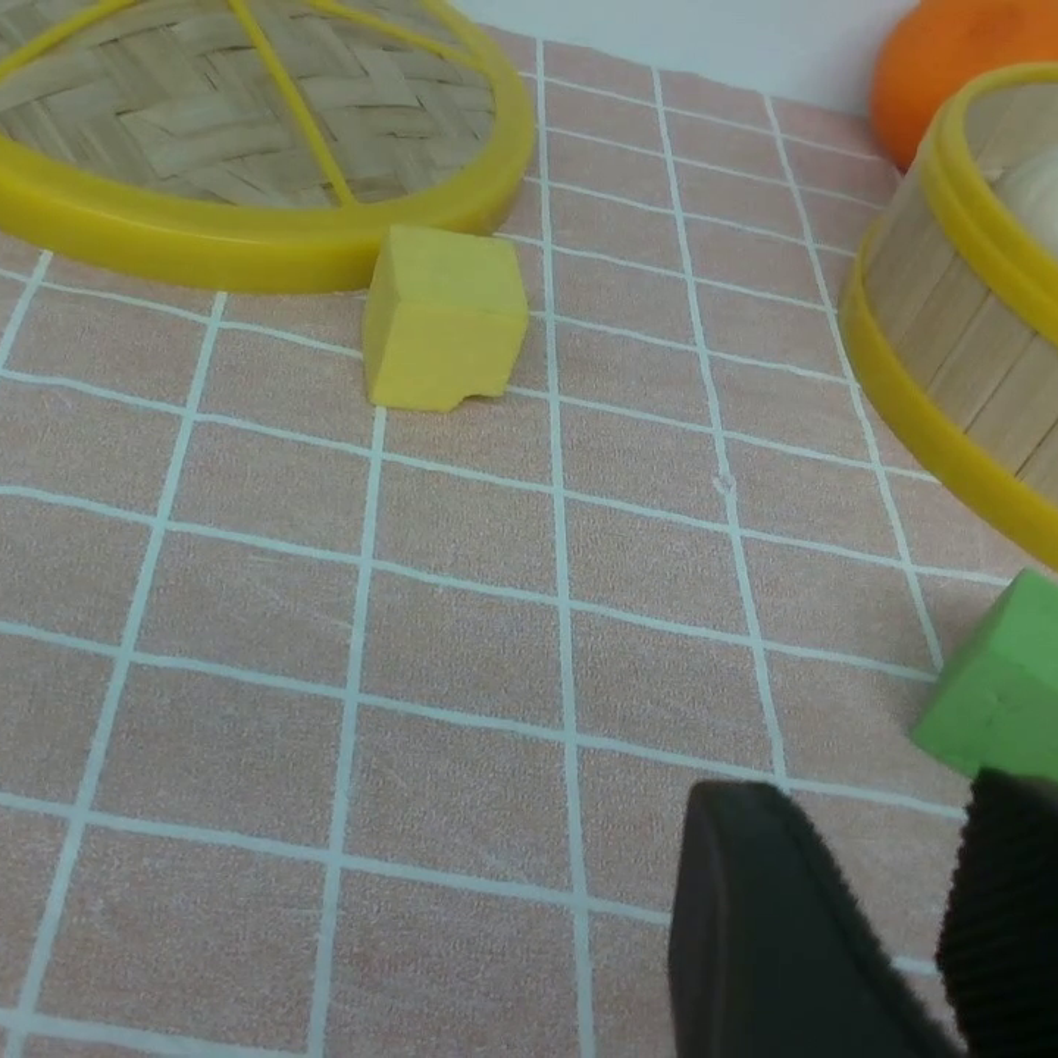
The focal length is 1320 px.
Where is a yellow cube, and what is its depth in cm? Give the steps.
Pixel: (445, 313)
Edge pixels: (434, 410), (457, 233)
Span in the image = sqrt((457 - 434)**2 + (410 - 233)**2) = 178 px
Physical span ~ 4.7 cm
Distance from the camera = focal length * physical span / span in the image = 1320 * 4.7 / 178 = 34.9 cm
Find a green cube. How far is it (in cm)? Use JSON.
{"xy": [1045, 685], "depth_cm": 28.8}
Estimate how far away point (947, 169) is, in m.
0.387
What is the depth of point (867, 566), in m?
0.359
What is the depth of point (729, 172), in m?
0.506
